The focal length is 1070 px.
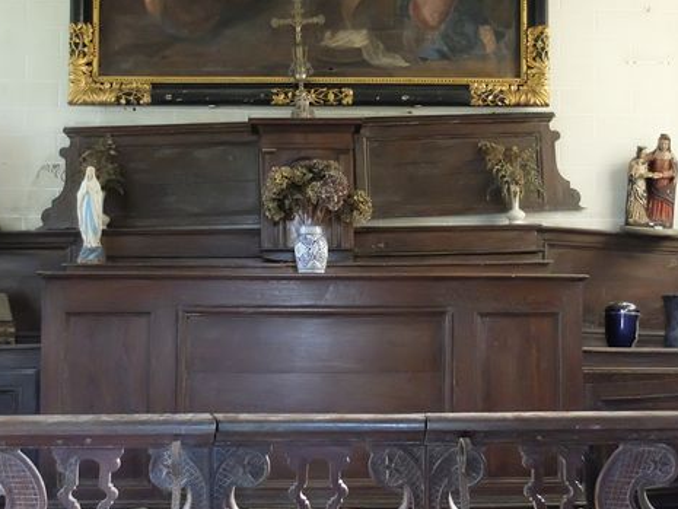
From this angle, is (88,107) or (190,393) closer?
(190,393)

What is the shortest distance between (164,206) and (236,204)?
0.47m

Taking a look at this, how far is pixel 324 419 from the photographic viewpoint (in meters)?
3.43

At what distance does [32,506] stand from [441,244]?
12.4ft

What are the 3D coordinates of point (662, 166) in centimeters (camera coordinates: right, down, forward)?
(204, -55, 669)

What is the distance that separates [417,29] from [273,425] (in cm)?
408

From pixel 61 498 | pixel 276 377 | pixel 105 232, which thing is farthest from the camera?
pixel 105 232

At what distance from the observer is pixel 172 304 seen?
5.45 metres

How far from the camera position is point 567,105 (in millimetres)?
6956

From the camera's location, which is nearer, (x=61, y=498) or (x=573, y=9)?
(x=61, y=498)

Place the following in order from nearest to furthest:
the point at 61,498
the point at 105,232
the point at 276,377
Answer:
1. the point at 61,498
2. the point at 276,377
3. the point at 105,232

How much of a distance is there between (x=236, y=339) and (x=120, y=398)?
2.14 feet

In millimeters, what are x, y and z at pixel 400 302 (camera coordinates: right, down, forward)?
(312, 244, 5440)

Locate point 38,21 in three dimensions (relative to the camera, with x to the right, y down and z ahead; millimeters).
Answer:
(-1918, -1492, 6833)

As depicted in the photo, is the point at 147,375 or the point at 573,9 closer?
the point at 147,375

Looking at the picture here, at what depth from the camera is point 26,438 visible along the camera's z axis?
3420 mm

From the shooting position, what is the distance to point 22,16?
6.83 metres

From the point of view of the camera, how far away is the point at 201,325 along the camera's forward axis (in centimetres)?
546

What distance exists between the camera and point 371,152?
269 inches

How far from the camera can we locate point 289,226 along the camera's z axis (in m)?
6.33

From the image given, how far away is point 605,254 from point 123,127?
3189 millimetres

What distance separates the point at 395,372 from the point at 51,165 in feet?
9.14

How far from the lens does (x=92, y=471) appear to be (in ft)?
18.1
